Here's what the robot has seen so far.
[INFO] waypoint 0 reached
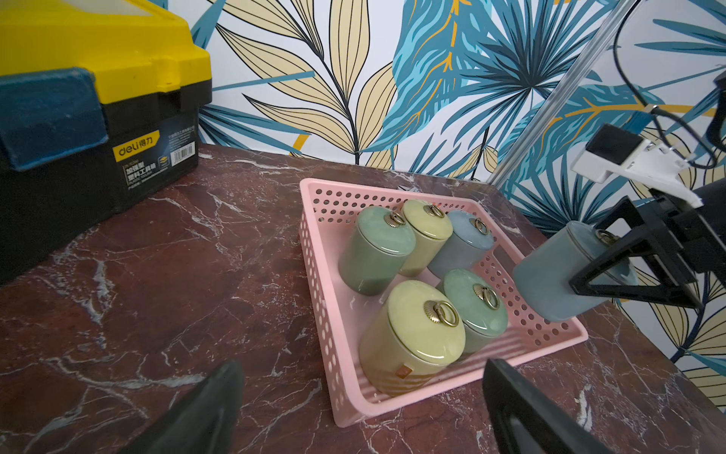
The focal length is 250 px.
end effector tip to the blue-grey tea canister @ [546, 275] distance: 29cm
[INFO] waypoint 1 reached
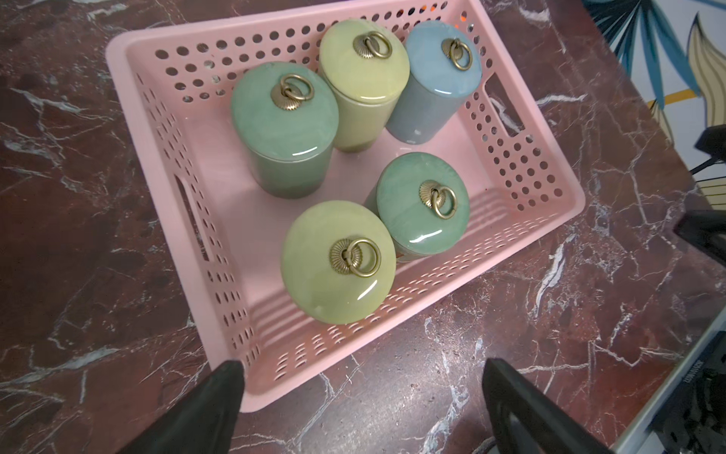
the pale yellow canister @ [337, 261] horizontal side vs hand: Left
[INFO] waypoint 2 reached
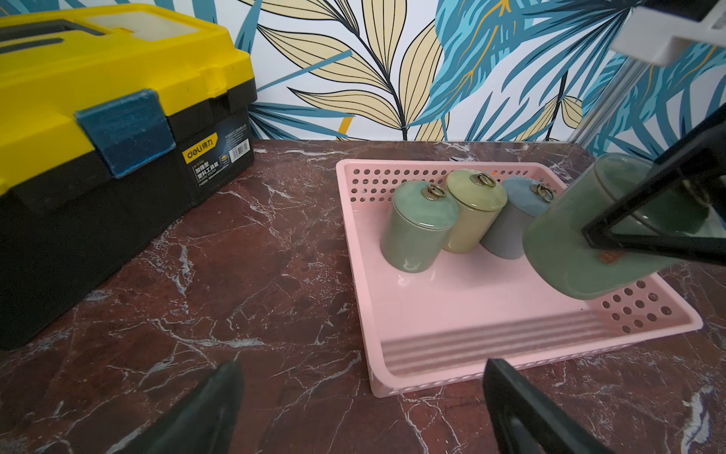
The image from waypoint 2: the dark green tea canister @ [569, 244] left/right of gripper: Right
